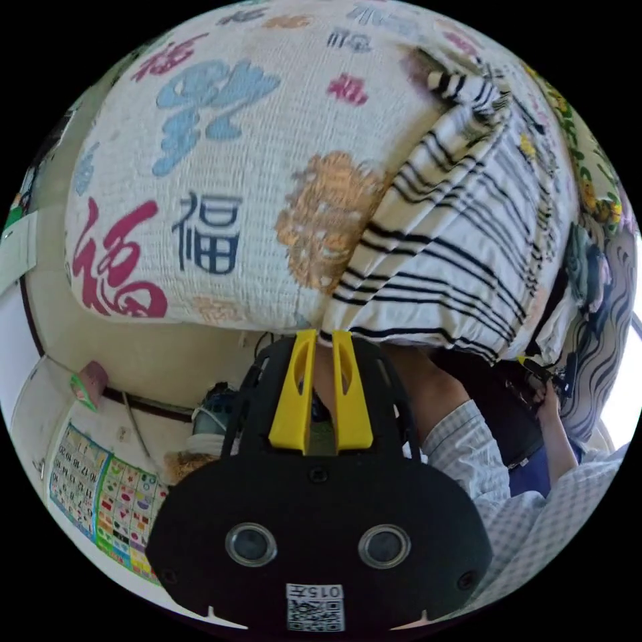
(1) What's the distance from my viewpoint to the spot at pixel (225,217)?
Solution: About 16.7 centimeters.
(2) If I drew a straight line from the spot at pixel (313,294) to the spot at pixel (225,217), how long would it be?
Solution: About 14.0 centimeters.
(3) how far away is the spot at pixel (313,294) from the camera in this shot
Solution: About 23.6 centimeters.
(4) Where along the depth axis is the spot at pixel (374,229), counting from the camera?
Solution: About 20.8 centimeters.
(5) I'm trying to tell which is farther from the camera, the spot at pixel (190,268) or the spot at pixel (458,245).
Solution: The spot at pixel (458,245).
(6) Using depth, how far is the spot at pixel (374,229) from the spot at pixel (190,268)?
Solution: About 22.6 centimeters.
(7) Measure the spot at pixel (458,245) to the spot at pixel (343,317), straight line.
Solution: About 21.9 centimeters.
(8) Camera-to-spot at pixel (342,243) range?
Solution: About 21.7 centimeters.
